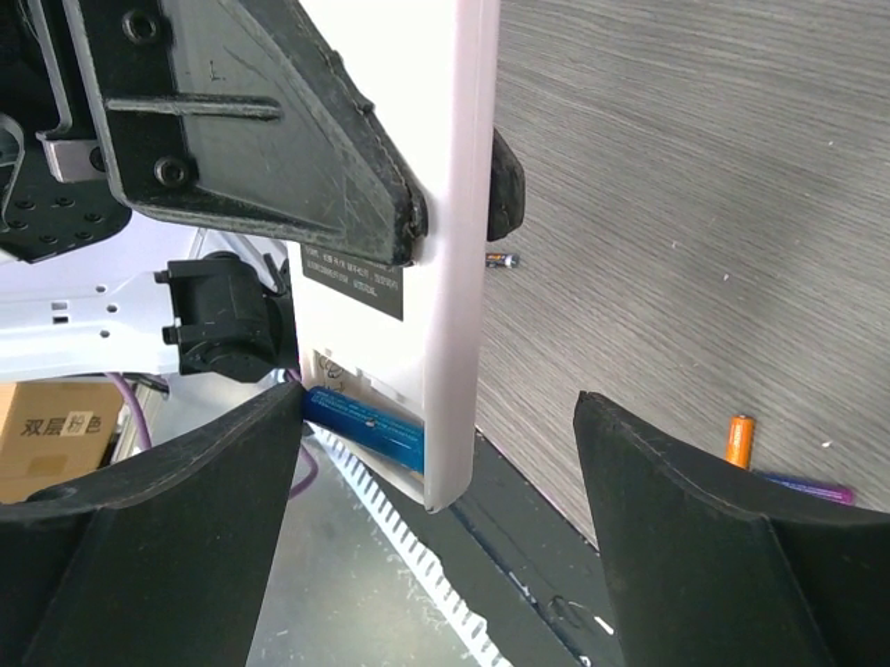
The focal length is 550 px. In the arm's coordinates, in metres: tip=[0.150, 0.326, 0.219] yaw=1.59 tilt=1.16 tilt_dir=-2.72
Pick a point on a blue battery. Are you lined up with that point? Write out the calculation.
Blue battery: at (391, 437)
Going straight down, the gripper lands at: (437, 398)
Offset right in the picture ~ 0.012 m, after correcting for the viewing angle (in raw pixels, the point is left of the landing spot)
Offset up in the picture ~ -0.009 m
Picture right, in the arm's axes = (cos(yaw), sin(yaw)) = (cos(1.59), sin(1.59)) = (-0.019, 1.000)
Picture up, in the arm's axes = (-sin(yaw), cos(yaw)) = (-1.000, -0.019)
Move = offset right * picture right + offset up * picture up = 0.012 * (-0.019, 1.000) + (-0.009) * (-1.000, -0.019) = (0.009, 0.012) m
Target = tip + move = (0.150, 0.326) + (0.009, 0.012) = (0.159, 0.338) m
Length of the move = sqrt(0.009**2 + 0.012**2) = 0.015 m
Lined up (within 0.02 m)? 0.015 < 0.02, so yes
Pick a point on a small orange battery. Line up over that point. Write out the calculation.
Small orange battery: at (740, 441)
Going straight down, the gripper lands at: (437, 398)
Offset right in the picture ~ 0.027 m
Offset up in the picture ~ -0.019 m
Picture right, in the arm's axes = (cos(yaw), sin(yaw)) = (cos(1.59), sin(1.59)) = (-0.019, 1.000)
Picture up, in the arm's axes = (-sin(yaw), cos(yaw)) = (-1.000, -0.019)
Move = offset right * picture right + offset up * picture up = 0.027 * (-0.019, 1.000) + (-0.019) * (-1.000, -0.019) = (0.018, 0.027) m
Target = tip + move = (0.150, 0.326) + (0.018, 0.027) = (0.168, 0.353) m
Length of the move = sqrt(0.018**2 + 0.027**2) = 0.032 m
Already lined up (within 0.02 m)? 0.032 >= 0.02, so no
